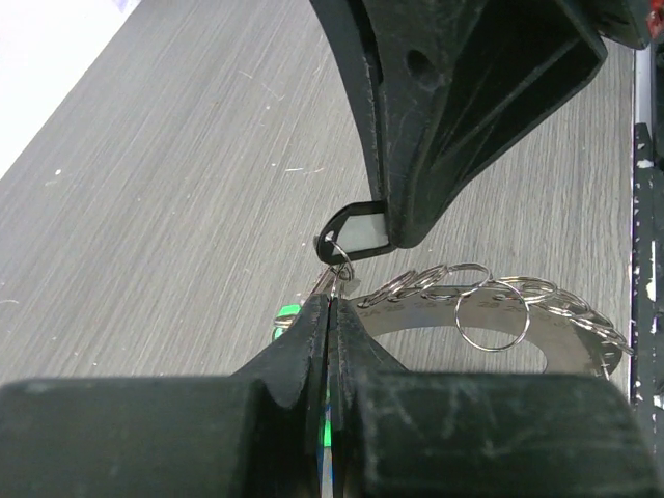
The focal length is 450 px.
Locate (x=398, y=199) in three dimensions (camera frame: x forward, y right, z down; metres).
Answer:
(0.129, 0.019, -0.014)

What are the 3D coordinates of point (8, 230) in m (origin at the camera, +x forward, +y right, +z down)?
(0.515, -0.373, -0.021)

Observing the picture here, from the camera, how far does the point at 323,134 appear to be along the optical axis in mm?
426

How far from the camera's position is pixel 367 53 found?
0.101 metres

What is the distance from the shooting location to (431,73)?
0.087 m

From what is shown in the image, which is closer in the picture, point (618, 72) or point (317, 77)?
point (618, 72)

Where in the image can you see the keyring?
(575, 308)

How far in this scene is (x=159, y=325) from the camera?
36.6 centimetres

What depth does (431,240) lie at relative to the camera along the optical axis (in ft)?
1.070

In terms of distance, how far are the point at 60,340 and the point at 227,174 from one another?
211 mm

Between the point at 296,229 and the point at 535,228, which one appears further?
the point at 296,229

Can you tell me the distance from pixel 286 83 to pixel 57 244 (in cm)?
29.8

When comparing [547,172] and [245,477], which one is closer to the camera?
[245,477]

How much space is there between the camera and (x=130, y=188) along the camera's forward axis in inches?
18.97

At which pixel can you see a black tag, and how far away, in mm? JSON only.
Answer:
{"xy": [357, 228], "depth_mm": 139}

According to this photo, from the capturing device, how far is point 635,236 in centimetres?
27.9

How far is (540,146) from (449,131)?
258 mm

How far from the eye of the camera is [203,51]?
590 millimetres

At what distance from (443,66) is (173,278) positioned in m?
0.350
